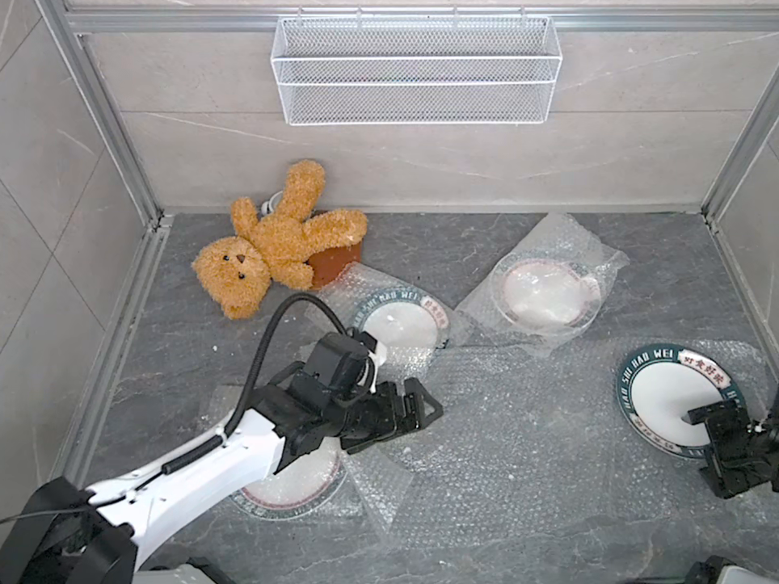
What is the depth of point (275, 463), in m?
0.585
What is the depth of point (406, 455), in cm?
89.4
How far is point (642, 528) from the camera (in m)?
0.837
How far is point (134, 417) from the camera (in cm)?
93.9
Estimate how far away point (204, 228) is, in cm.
121.3
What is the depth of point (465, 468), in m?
0.879
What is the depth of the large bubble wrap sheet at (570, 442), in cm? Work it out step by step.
Opposite edges: (570, 337), (570, 546)
Physical size ≈ 33.3 cm
Size in pixels = 546 - 337 = 209 px
Focal length ≈ 590 px
Distance from the camera = focal length × physical size / size in pixels = 590 × 33.3 / 209 = 94.0 cm
